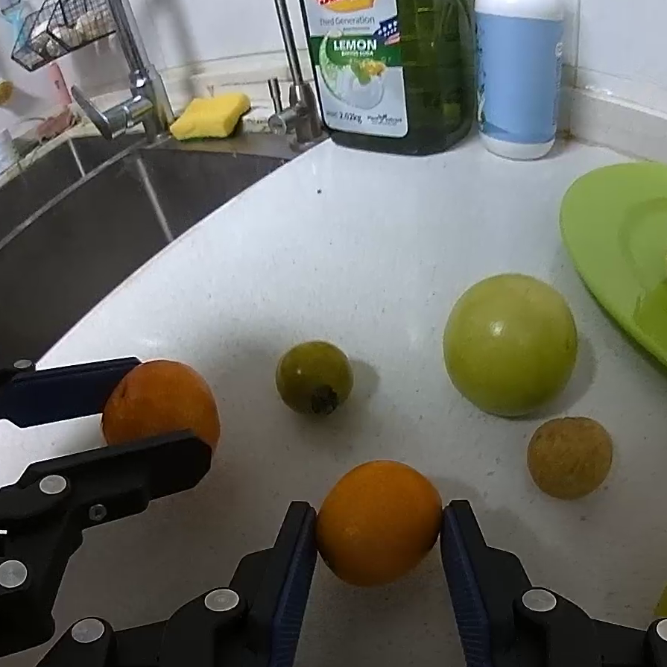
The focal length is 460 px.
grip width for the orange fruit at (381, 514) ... 34 mm
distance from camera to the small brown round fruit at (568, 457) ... 131 mm
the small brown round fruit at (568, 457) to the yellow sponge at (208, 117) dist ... 512 mm
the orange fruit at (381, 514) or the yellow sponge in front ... the orange fruit
